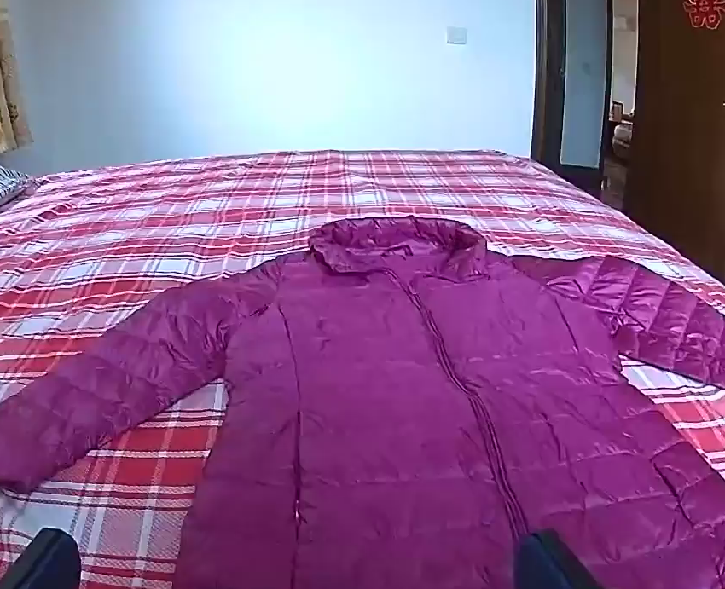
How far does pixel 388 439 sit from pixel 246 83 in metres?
2.273

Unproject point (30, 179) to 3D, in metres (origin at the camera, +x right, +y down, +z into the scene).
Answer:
(-1.007, -0.402, 1.378)

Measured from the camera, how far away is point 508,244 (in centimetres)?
83.1

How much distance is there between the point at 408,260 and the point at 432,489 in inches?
16.69

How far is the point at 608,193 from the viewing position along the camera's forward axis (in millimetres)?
4077

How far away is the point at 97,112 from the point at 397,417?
243.8 cm

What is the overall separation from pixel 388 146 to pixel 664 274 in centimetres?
190.1

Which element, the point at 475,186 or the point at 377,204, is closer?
the point at 377,204

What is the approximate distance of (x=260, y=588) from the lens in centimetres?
28.1

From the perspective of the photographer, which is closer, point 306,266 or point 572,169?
point 306,266

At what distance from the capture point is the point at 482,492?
347 millimetres

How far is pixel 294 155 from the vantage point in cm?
153.0

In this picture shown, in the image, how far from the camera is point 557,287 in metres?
0.620

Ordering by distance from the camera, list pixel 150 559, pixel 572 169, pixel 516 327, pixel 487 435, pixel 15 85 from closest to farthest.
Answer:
pixel 150 559, pixel 487 435, pixel 516 327, pixel 15 85, pixel 572 169

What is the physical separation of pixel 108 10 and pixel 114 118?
1.839ft

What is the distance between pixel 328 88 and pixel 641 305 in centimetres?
208.9

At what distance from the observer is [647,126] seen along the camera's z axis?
2.644 metres

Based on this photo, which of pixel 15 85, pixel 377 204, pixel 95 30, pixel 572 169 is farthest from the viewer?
pixel 572 169

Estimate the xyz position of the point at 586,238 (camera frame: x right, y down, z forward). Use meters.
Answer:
(0.412, -0.114, 0.906)

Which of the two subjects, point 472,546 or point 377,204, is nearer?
point 472,546

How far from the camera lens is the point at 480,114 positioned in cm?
250.2

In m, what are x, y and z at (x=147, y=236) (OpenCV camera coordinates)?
(-0.369, -0.110, 0.864)

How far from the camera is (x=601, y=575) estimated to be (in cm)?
28.8
